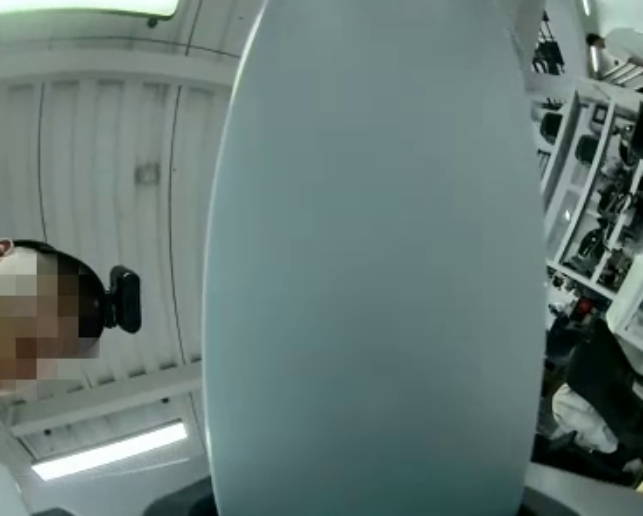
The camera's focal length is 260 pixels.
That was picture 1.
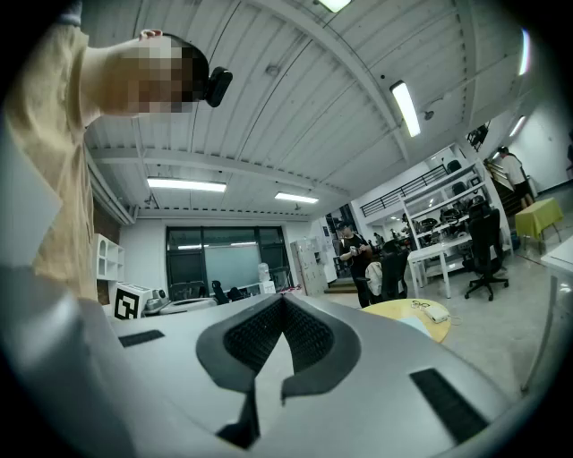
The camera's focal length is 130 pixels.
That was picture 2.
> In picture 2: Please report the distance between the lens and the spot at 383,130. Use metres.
1.89 m.
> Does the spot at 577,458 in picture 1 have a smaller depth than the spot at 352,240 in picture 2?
Yes.
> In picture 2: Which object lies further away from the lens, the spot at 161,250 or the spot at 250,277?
The spot at 250,277.
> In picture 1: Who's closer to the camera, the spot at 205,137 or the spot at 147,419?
The spot at 205,137.
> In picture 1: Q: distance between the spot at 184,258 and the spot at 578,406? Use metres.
2.69 m.
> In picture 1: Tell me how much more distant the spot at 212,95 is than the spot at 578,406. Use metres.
0.69 m.
